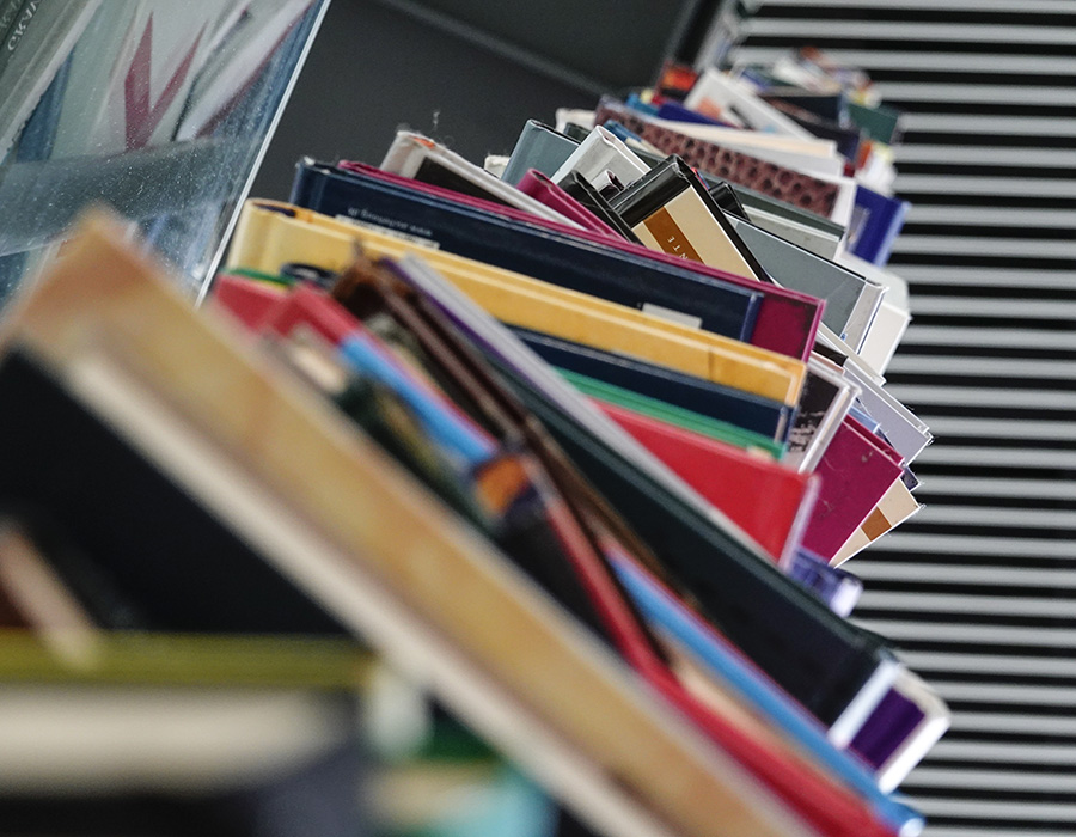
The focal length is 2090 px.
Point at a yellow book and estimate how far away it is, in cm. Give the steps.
Location: (519, 301)
Opposite edges: (242, 220), (801, 383)
Span in pixels = √((801 − 242)² + (383 − 220)²) = 582 px
Actual span ≈ 27.1 cm
Distance = focal length × actual span / span in pixels = 2090 × 27.1 / 582 = 97.3 cm
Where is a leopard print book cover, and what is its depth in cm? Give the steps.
Location: (726, 162)
Opposite edges: (597, 111), (833, 202)
Span in pixels = √((833 − 597)² + (202 − 111)²) = 253 px
Actual span ≈ 20.6 cm
Distance = focal length × actual span / span in pixels = 2090 × 20.6 / 253 = 170.2 cm
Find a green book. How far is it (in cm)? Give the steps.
Location: (672, 414)
Opposite edges: (557, 371), (782, 452)
Span in pixels = √((782 − 557)² + (452 − 371)²) = 239 px
Actual span ≈ 10.8 cm
Distance = focal length × actual span / span in pixels = 2090 × 10.8 / 239 = 94.4 cm
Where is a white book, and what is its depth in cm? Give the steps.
Location: (462, 169)
Opposite edges: (392, 145), (576, 224)
Span in pixels = √((576 − 392)² + (224 − 145)²) = 200 px
Actual span ≈ 10.8 cm
Distance = focal length × actual span / span in pixels = 2090 × 10.8 / 200 = 112.9 cm
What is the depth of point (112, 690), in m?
0.620
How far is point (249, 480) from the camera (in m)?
0.674
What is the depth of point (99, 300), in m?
0.666
